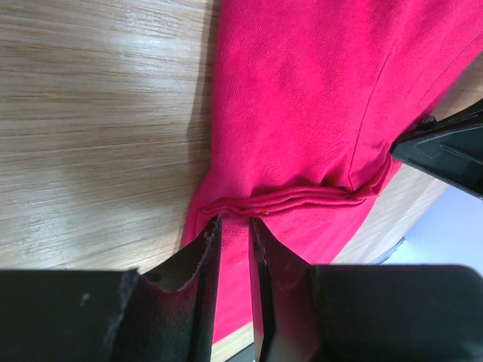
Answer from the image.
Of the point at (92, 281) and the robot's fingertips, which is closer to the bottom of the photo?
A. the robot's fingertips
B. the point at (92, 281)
B
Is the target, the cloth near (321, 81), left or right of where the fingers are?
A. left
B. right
B
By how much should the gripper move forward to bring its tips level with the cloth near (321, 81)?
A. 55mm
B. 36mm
B
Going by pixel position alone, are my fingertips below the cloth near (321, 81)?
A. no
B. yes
B
